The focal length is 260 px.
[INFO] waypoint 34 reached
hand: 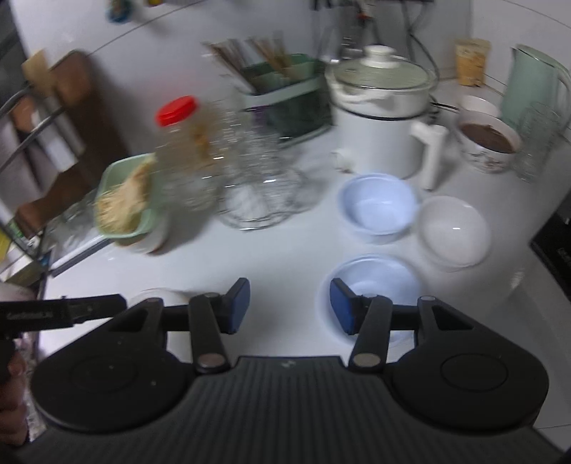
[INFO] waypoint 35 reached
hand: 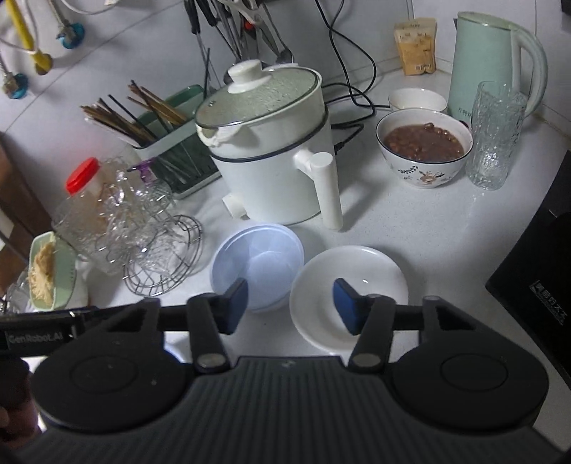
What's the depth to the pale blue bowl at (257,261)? 14.3 inches from the camera.
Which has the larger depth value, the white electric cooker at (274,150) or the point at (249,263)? The point at (249,263) is the farther one.
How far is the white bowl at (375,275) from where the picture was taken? Looks like 11.0 inches.
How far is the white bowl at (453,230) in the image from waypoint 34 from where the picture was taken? It's 13.7 inches away.
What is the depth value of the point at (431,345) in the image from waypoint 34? Looks like 2.2 inches.
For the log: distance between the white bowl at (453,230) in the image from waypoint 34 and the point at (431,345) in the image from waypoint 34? 14.2 inches
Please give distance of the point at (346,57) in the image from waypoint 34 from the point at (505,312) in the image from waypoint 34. The distance is about 20.7 inches.
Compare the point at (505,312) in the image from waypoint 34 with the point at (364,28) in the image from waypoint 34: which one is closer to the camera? The point at (505,312) in the image from waypoint 34 is in front.
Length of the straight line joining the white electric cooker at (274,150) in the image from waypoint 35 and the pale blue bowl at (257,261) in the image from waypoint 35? Estimated: 6.2 inches.
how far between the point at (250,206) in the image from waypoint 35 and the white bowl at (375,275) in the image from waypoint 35 Estimated: 7.7 inches.
